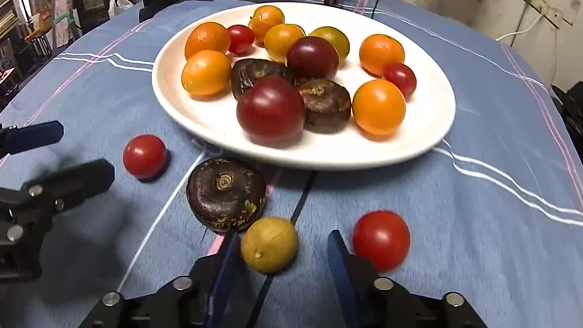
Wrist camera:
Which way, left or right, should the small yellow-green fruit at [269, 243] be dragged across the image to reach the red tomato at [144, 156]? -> left
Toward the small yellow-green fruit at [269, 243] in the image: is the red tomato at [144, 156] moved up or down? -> down
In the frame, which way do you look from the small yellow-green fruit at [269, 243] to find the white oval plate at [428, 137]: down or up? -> up
